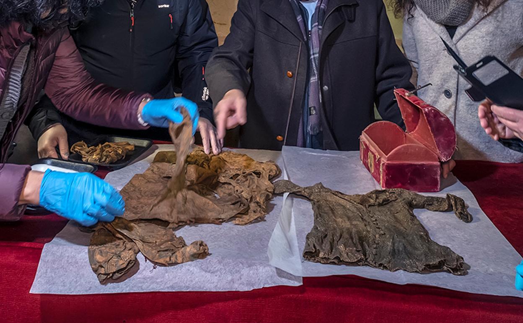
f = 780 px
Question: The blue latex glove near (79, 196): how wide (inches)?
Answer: 3.9 inches.

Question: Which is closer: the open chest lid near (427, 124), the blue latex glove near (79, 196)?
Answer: The blue latex glove.

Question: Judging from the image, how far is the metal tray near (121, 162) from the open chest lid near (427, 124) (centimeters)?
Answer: 76.0 centimeters.

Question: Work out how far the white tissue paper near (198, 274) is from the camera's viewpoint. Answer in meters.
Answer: 1.527 meters.

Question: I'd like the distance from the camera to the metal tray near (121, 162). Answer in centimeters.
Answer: 196.1 centimeters.

